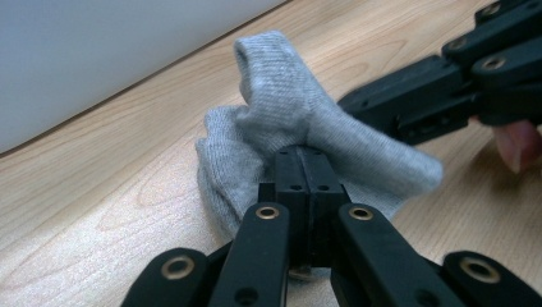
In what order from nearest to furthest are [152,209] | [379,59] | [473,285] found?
[473,285], [152,209], [379,59]

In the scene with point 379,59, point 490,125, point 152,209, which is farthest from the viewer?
point 379,59

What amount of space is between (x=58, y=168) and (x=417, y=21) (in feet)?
0.839

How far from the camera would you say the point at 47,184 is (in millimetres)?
108

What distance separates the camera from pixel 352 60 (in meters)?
0.178

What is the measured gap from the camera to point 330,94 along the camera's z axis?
15.7 cm

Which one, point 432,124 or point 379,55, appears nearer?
point 432,124

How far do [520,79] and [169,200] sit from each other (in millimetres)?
120

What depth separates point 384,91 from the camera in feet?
0.306

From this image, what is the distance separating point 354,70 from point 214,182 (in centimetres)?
12.2

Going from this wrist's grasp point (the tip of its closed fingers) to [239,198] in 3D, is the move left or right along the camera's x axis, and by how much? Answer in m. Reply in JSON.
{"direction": "left", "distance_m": 0.021}

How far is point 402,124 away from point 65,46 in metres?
0.126

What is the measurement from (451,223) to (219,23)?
0.159 meters

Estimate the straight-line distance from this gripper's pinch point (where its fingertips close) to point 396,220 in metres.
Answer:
0.048

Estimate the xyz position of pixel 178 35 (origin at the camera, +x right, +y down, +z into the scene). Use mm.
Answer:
(-48, -62, 144)

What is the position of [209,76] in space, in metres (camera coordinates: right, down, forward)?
(-0.034, -0.043, 0.155)

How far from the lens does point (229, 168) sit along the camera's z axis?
0.314 ft

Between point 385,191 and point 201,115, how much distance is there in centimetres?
9.1

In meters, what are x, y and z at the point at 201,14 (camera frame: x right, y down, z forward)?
(-0.037, -0.074, 0.148)

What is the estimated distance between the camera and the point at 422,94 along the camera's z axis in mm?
86

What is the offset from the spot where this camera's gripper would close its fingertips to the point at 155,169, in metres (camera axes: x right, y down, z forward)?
(-0.059, 0.000, 0.005)

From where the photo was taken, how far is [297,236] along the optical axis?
73mm

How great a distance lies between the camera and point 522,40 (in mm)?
88

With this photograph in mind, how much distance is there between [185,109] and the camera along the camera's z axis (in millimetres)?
139

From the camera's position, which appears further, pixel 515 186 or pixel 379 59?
pixel 379 59

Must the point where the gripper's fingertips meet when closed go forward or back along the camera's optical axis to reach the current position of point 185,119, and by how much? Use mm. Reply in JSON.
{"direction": "forward", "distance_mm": 23}

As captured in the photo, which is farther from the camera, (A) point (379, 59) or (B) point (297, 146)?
(A) point (379, 59)
